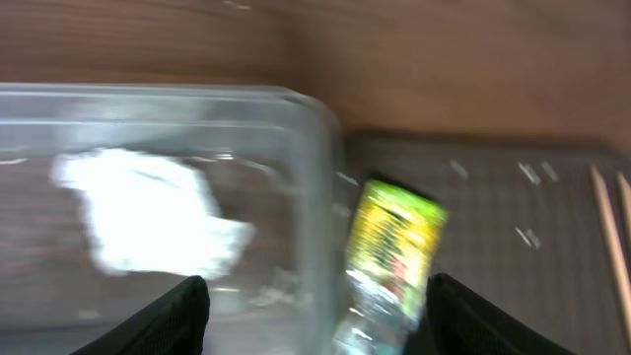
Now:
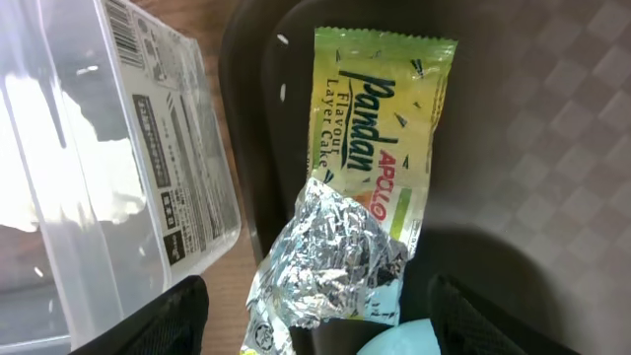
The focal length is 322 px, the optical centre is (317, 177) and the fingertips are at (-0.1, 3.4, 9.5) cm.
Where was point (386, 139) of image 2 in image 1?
[401, 253]
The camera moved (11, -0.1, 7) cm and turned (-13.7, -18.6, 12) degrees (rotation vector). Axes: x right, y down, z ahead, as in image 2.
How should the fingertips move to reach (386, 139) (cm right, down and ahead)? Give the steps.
In image 1: (401, 253)
Lens distortion: small
Corrected for the turn = (401, 253) rotated by (13.7, 18.6, -12) degrees = (532, 147)
Parallax in x = 532 - 386 = 146 px
Pixels from centre = 532 - 317 = 215 px
Depth = (focal length * move right - pixels from centre * move ahead) / parallax = (322 * 11 - 215 * 7) / 146 = (3542 - 1505) / 146 = 2037 / 146 = 14.0 cm
Right of the camera = (x - centre x) * depth / focal length = (386 - 317) * 14.0 / 322 = 3.0 cm
Down from the camera = (y - centre y) * depth / focal length = (139 - 177) * 14.0 / 322 = -1.7 cm
Offset = (right, down, depth) - fingertips = (3.0, -1.7, 14.0) - (-0.1, 3.4, 9.5) = (3.1, -5.1, 4.5) cm
Between the fingers? no
